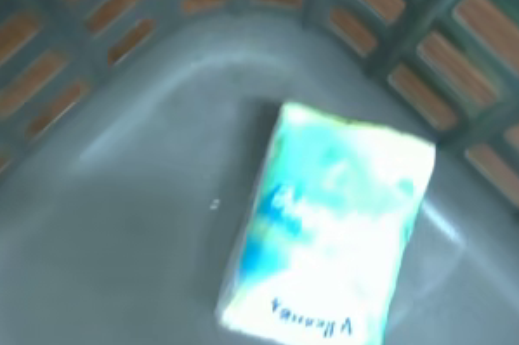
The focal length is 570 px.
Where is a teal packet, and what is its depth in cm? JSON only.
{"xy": [348, 167], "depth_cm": 17.8}
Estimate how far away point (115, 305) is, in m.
0.206
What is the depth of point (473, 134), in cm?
17.6
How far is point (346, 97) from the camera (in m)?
0.205
